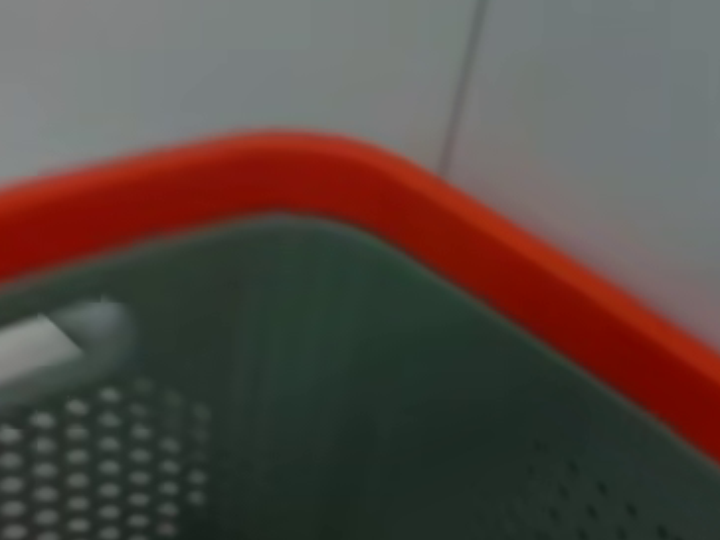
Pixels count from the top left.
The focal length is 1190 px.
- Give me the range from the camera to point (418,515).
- About 14.8 inches.
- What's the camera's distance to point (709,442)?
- About 11.5 inches.
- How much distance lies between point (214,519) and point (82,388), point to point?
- About 3.5 inches.
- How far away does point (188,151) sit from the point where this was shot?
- About 13.1 inches.
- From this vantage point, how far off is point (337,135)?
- About 14.9 inches.
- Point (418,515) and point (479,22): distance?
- About 6.1 inches.
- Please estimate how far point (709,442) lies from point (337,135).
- About 6.0 inches.
